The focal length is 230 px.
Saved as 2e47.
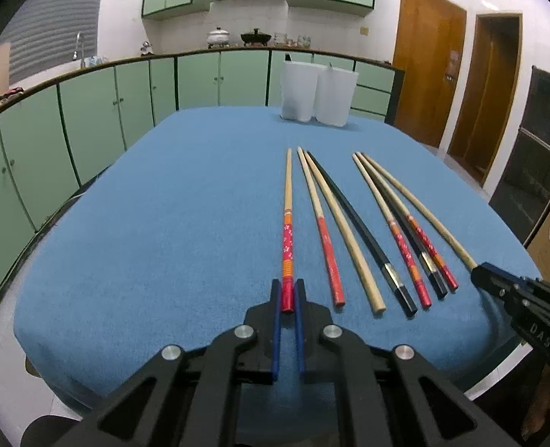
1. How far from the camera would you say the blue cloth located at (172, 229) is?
About 0.174 metres.
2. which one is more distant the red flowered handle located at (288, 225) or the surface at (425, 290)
The red flowered handle located at (288, 225).
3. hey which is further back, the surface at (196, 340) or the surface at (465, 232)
The surface at (465, 232).
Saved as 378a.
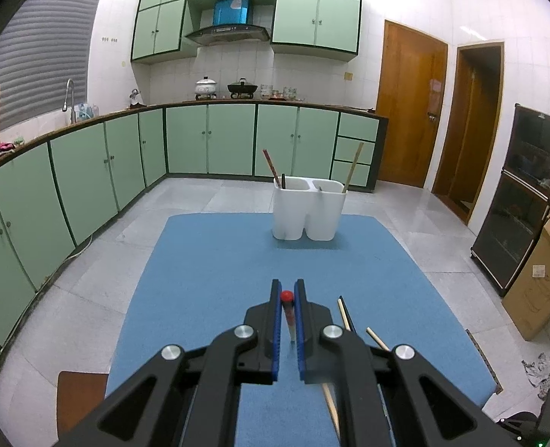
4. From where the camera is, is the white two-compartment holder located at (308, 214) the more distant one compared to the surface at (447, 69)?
No.
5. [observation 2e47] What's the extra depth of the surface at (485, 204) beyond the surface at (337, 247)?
About 0.088 metres.
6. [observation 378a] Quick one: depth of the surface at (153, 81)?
About 2.216 metres.
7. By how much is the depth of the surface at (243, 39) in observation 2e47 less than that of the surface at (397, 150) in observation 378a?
0.699 metres.
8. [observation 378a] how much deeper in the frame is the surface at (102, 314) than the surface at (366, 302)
About 0.427 metres.
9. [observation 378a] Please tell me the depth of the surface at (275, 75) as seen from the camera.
About 2.175 metres.
